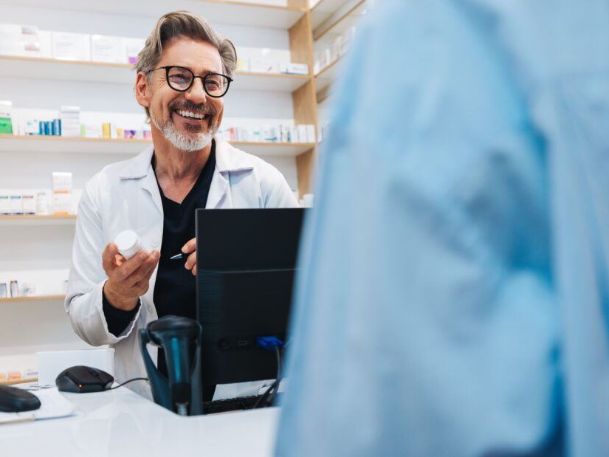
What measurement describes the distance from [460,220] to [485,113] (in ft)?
0.21

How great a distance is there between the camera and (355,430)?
334 millimetres

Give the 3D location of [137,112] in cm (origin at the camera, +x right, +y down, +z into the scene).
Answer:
(-109, -75, 394)

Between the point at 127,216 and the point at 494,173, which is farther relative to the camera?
the point at 127,216

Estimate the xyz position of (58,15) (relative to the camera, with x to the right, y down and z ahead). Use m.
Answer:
(-1.55, -1.34, 3.80)

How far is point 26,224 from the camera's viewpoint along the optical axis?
3649 millimetres

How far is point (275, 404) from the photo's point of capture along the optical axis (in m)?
1.25

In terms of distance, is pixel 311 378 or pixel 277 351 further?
pixel 277 351

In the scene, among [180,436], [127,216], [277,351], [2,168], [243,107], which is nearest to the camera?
[180,436]

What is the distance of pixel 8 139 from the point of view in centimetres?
340

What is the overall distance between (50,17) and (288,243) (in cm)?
331

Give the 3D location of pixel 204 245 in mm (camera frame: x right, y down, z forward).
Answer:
(-188, 32, 1134)

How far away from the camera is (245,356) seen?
114 cm

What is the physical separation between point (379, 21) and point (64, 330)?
372cm

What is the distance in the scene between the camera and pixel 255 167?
6.79 feet

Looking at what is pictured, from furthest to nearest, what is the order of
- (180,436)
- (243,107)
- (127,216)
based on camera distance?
1. (243,107)
2. (127,216)
3. (180,436)

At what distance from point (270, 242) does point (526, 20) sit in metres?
0.85

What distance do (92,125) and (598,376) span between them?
3.82 metres

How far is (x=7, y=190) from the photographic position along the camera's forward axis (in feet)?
11.8

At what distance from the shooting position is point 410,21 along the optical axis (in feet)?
1.19

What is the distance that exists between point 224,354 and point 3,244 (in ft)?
9.83

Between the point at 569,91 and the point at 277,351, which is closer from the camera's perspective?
the point at 569,91

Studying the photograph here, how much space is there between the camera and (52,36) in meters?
3.56
